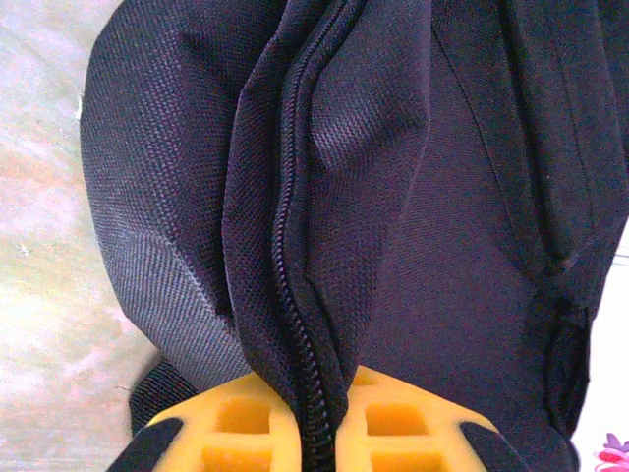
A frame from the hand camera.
point (1, 225) compared to point (594, 440), nearer: Point (1, 225).
point (624, 358) compared to point (258, 172), nearer: Point (258, 172).
the bag at (393, 197) distance from lens: 8.3 cm.
point (186, 172) z distance from camera: 8.1 cm.
